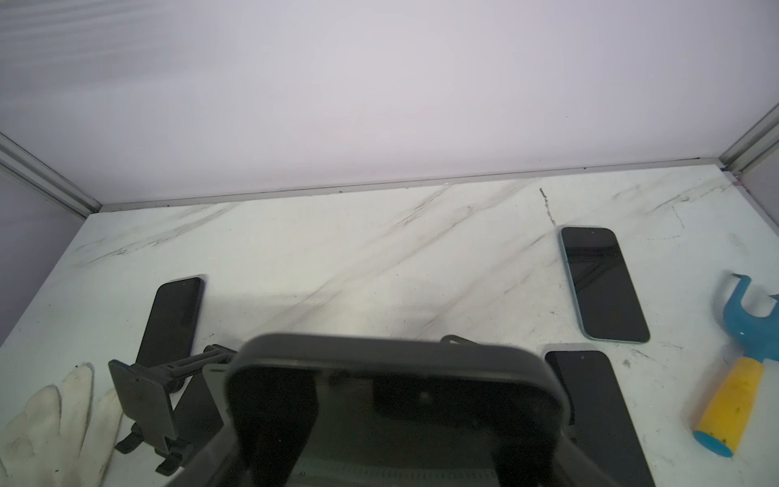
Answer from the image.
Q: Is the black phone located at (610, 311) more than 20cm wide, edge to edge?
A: no
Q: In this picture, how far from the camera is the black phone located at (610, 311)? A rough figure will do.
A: ~33cm
